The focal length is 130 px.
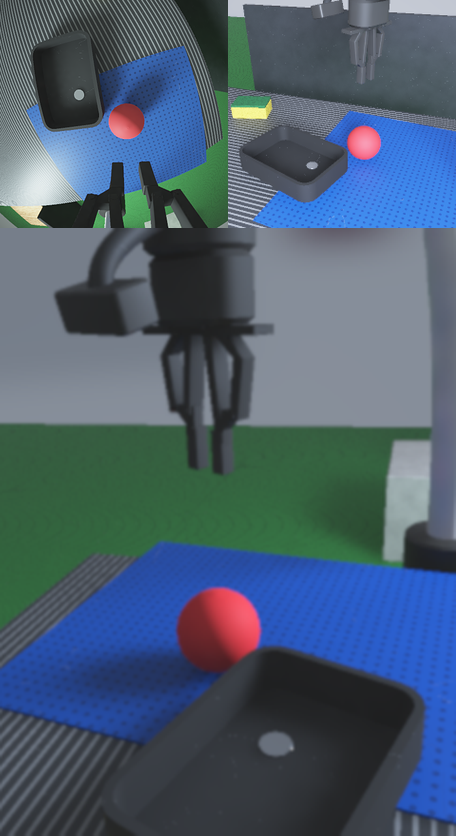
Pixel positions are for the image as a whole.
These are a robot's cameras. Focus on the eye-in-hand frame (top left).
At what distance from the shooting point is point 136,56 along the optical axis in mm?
245

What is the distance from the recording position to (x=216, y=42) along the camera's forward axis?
1.323 feet

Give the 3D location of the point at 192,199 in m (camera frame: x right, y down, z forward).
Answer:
(1.081, 1.235, 1.371)

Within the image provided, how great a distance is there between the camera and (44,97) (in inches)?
10.11

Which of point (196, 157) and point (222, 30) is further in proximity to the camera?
point (222, 30)

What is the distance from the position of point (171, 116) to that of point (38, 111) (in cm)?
31.1

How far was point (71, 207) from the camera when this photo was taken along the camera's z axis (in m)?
1.261

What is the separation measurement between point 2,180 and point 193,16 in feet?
3.865

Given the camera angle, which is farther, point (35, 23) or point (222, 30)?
point (222, 30)

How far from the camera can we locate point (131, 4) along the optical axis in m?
0.213

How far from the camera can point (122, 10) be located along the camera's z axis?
0.717 feet

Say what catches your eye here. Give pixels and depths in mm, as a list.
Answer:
- ball (126, 121): 211 mm
- tray (66, 77): 256 mm
- coin (79, 94): 263 mm

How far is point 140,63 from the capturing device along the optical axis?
0.808 feet

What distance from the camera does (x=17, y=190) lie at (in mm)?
385

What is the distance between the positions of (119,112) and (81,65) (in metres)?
0.126

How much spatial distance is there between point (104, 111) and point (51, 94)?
124 millimetres

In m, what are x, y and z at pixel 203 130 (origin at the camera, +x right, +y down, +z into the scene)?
(0.226, 0.044, 0.279)
